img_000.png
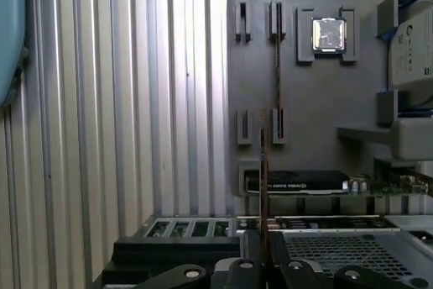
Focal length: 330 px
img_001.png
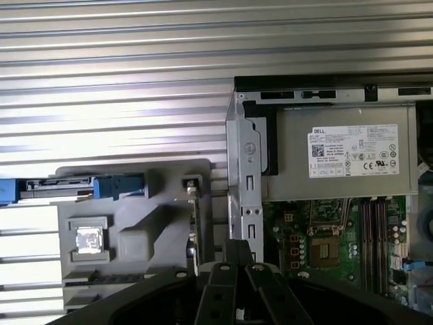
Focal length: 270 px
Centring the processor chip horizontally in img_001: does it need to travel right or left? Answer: right
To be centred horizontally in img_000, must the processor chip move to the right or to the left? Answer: left
